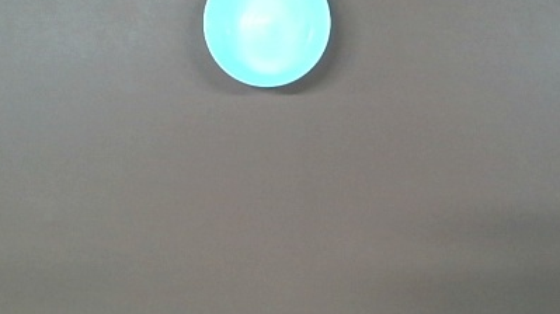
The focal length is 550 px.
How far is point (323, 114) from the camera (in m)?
0.56
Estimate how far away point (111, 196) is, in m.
0.58
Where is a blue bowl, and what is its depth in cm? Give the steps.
Position in the image: (268, 20)
Edge pixels: (204, 22), (330, 22)
Apparent size = 330 - 204 = 126 px
Actual size ≈ 12.0 cm
Depth = focal length · actual size / apparent size = 550 · 12.0 / 126 = 52.4 cm
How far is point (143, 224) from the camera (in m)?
0.58
